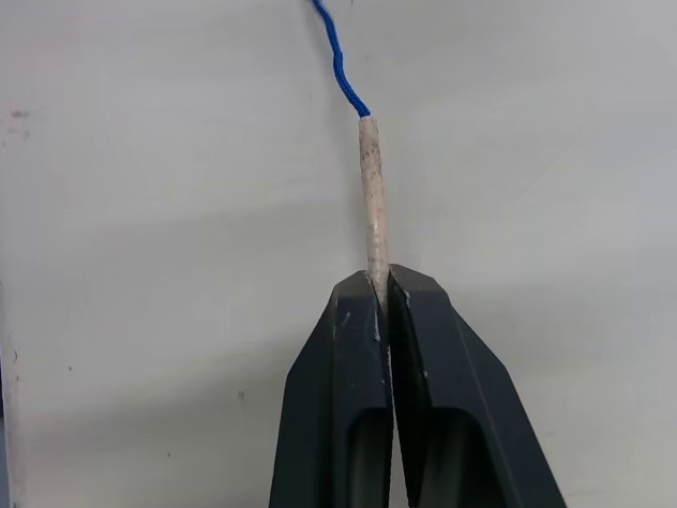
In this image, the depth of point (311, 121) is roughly 5 in.
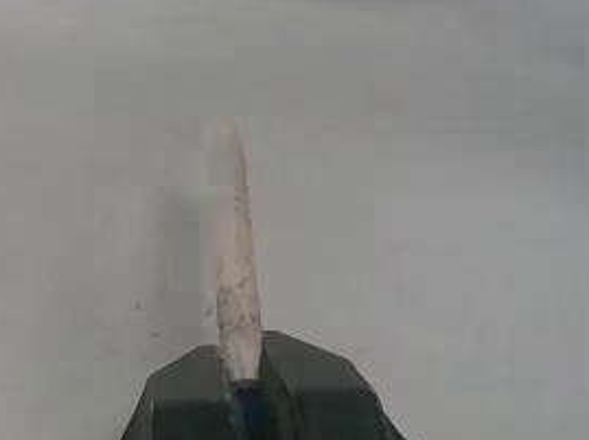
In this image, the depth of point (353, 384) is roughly 3 in.
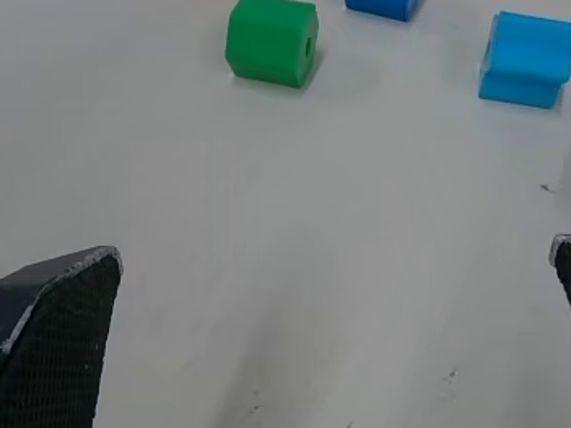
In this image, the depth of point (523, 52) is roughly 10 in.
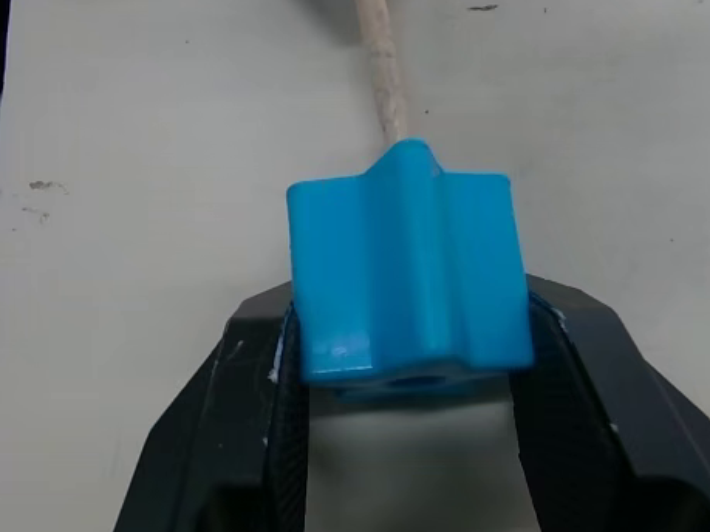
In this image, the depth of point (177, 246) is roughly 4 in.
